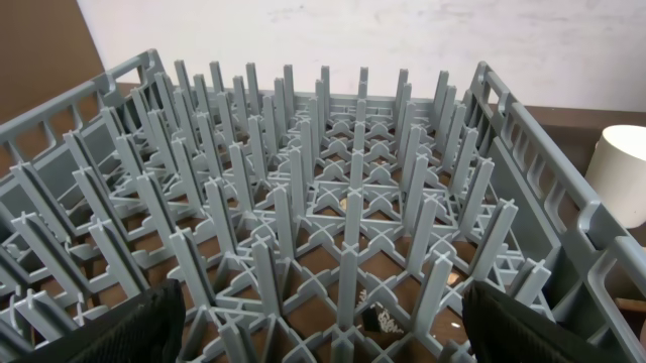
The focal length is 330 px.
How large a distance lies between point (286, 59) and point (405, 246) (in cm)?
40.9

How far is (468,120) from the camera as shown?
1.414 feet

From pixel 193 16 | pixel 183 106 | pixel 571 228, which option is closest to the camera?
pixel 571 228

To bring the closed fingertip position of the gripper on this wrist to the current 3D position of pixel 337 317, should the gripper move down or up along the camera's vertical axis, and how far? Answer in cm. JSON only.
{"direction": "down", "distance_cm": 6.1}

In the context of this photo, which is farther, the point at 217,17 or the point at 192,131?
the point at 217,17

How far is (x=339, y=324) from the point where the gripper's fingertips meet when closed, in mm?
154

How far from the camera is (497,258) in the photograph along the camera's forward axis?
0.275 meters

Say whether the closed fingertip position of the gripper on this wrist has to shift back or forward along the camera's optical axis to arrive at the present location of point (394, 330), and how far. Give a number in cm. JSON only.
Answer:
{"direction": "forward", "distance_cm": 14.2}

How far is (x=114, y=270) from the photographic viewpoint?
0.767 ft

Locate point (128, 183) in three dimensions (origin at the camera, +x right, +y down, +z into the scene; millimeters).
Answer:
(-216, 1, 358)

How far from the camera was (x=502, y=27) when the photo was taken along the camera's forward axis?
50.4 centimetres

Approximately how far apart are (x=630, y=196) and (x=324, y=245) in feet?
0.937

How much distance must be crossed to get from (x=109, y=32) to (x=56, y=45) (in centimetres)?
8.7

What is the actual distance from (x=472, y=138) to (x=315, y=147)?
0.181 metres

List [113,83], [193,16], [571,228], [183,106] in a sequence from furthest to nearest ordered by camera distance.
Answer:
[193,16]
[183,106]
[113,83]
[571,228]

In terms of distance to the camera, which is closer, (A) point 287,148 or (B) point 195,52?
(A) point 287,148

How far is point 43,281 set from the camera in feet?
0.897

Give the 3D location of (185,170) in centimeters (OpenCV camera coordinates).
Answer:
(-13.9, -1.1, 32.4)

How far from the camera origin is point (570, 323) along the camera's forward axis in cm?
22.2

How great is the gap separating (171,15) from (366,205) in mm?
484

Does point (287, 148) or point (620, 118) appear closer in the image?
point (287, 148)

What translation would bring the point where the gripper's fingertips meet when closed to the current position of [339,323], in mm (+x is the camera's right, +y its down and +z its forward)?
(11, 67, 138)

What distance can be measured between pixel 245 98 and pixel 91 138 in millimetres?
201

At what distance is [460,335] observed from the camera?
239 mm

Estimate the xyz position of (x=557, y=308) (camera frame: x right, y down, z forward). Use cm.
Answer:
(16.3, 8.8, 22.7)

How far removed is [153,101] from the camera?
1.565ft

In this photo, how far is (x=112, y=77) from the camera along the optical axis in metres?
0.410
